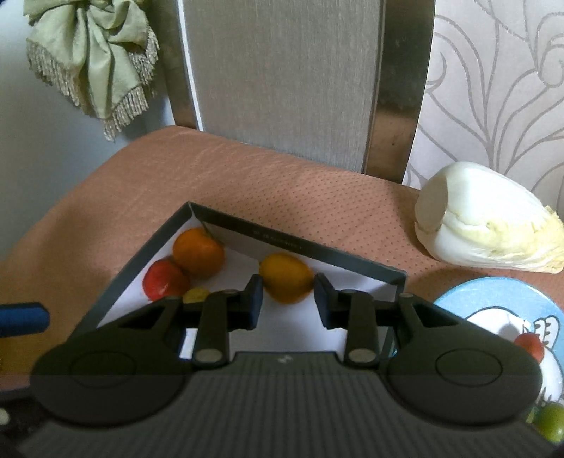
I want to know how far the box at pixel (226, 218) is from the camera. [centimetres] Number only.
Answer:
18.3
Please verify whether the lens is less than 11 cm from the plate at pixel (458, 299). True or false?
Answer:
False.
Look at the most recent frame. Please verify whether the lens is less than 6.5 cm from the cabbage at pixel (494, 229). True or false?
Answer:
False.
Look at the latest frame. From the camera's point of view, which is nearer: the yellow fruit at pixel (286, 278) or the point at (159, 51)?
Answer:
yellow fruit at pixel (286, 278)
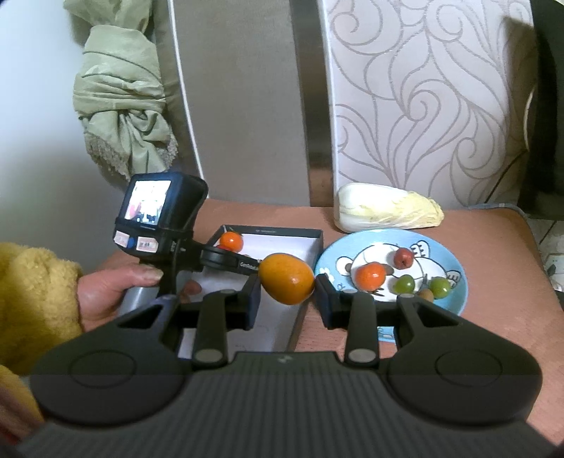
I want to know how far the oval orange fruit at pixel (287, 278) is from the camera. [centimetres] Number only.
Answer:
13.2
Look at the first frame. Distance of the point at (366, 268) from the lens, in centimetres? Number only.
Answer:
15.5
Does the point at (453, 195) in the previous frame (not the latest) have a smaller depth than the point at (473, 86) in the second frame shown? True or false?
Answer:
True.
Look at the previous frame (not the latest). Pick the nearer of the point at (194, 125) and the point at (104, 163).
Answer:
point at (104, 163)
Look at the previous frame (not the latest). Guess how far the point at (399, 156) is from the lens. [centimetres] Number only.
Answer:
29.1
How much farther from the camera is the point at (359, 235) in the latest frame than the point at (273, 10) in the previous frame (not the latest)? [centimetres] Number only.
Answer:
14.2
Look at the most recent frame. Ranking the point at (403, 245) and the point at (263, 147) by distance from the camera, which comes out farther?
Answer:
point at (263, 147)
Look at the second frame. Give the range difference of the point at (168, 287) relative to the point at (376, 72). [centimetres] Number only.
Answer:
-23.7
